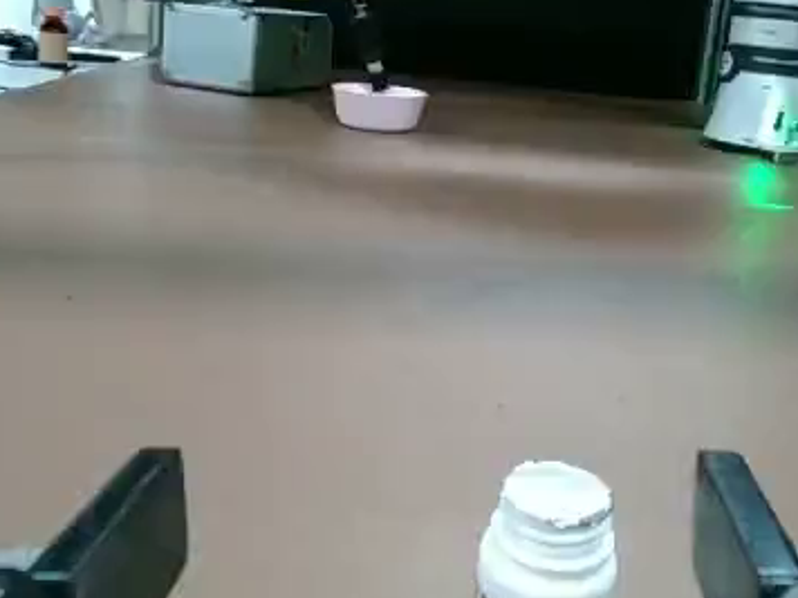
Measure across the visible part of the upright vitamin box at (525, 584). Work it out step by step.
Real size ≈ 3.2 cm
Endpoints: (476, 579), (612, 594)
Size in pixels = sqrt((612 - 476)^2 + (594 - 579)^2) = 137 px
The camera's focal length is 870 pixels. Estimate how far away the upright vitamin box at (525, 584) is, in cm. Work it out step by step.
Distance from the camera = focal length * real size / size in pixels = 870 * 3.2 / 137 = 20.3 cm
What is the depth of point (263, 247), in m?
0.558
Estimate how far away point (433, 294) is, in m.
0.505
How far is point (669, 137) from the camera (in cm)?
129.4
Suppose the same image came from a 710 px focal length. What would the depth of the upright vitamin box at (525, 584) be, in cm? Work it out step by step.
Distance from the camera = focal length * real size / size in pixels = 710 * 3.2 / 137 = 16.6 cm
